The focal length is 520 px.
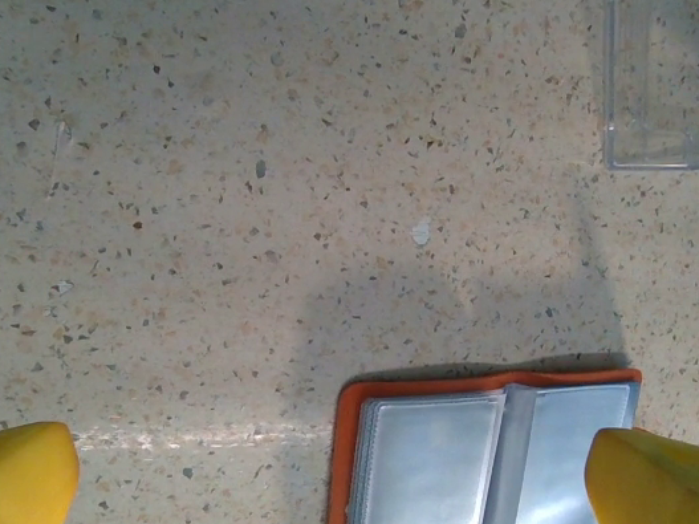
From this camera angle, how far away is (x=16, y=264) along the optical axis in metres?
0.141

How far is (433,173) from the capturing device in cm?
18.8

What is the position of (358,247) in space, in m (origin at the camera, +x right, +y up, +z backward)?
(0.003, 0.005, -0.182)

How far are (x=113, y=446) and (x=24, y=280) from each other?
0.060 m

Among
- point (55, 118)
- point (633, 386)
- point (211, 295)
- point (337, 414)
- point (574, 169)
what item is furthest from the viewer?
point (633, 386)

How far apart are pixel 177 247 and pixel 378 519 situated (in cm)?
12.5

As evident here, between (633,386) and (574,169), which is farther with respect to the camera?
(633,386)

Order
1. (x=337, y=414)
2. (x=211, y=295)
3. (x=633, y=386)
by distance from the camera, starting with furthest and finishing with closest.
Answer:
(x=633, y=386) → (x=337, y=414) → (x=211, y=295)

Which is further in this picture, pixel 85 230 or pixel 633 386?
pixel 633 386

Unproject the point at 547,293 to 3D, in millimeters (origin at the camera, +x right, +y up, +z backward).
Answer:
(82, -13, -220)

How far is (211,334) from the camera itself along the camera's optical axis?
0.167m

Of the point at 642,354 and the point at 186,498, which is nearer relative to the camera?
the point at 186,498

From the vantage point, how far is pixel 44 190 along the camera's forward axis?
0.140m

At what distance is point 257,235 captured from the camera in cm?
16.7

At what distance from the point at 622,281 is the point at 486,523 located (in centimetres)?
12.1

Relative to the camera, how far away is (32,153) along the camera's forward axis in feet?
0.451

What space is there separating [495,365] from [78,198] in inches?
6.59

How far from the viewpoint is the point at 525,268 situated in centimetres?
21.3

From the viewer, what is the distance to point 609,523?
9.0cm

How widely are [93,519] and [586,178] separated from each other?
22.3 cm

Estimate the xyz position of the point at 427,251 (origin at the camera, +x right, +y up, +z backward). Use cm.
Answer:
(2.9, 0.4, -19.3)

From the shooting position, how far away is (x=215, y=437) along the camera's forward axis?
0.174 metres

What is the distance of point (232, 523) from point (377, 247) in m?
0.112
